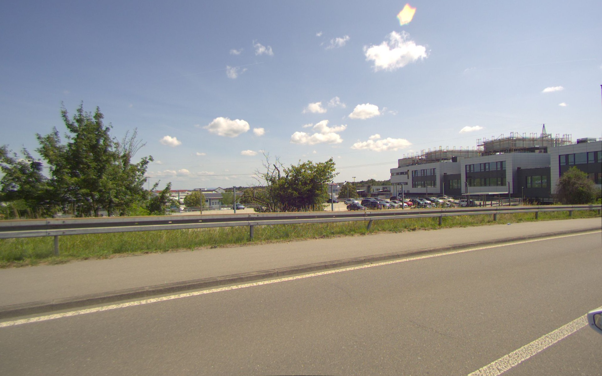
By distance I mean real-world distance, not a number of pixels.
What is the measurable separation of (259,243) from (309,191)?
4443mm

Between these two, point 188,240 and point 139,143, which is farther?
point 139,143

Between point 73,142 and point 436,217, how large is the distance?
12.4m

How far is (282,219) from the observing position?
8.43 metres

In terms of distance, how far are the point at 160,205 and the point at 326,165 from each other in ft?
19.8

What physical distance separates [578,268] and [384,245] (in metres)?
3.74

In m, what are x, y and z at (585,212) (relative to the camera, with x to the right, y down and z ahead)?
(17.83, 1.33, 19.51)

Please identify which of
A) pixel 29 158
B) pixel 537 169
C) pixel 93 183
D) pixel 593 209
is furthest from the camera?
pixel 537 169

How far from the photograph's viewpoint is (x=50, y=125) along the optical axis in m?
9.14

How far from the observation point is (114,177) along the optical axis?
27.9 ft

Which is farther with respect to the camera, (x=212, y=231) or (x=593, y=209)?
(x=593, y=209)

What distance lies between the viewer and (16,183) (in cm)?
860

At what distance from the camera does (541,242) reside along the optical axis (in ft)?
29.3

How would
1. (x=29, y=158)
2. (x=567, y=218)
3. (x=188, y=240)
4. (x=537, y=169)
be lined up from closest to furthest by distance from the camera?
(x=188, y=240)
(x=29, y=158)
(x=567, y=218)
(x=537, y=169)

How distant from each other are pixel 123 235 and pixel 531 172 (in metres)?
95.9

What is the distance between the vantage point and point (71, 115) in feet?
30.4

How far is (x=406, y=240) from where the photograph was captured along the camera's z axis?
27.6 feet

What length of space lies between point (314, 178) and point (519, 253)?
6.65 m

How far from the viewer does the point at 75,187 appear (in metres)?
8.26

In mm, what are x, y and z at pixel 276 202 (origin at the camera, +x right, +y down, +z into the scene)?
(-1139, 501, 13084)

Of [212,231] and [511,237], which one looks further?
[511,237]

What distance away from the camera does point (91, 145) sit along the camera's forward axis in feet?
28.0

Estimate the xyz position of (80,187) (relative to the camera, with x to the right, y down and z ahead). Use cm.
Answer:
(-589, -6, 817)
